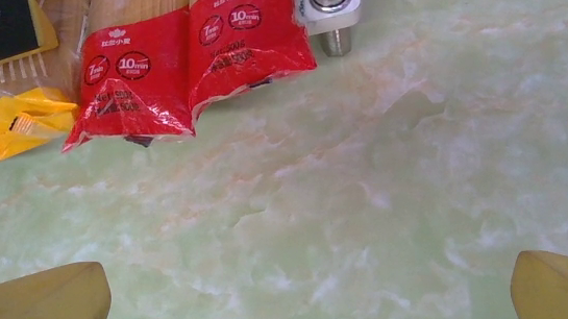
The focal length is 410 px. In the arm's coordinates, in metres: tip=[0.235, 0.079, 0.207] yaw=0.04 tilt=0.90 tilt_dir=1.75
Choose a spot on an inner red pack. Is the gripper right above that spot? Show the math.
Inner red pack: at (248, 41)
Where the gripper would land: (362, 300)
Gap right in the image ≈ -0.049 m
Gap up in the image ≈ 0.137 m
Image right, in the arm's axes = (cos(yaw), sin(yaw)) = (cos(0.04), sin(0.04)) = (0.999, 0.040)
Image up, in the arm's axes = (-sin(yaw), cos(yaw)) = (-0.040, 0.999)
Move = gap right × image right + gap up × image up = -0.049 × (0.999, 0.040) + 0.137 × (-0.040, 0.999) = (-0.054, 0.135) m
Target = tip + move = (0.235, 0.079) + (-0.054, 0.135) = (0.181, 0.214) m
Distance to move = √((-0.054)² + 0.135²) = 0.145 m
Lined up (within 0.02 m)? 0.145 ≥ 0.02, so no
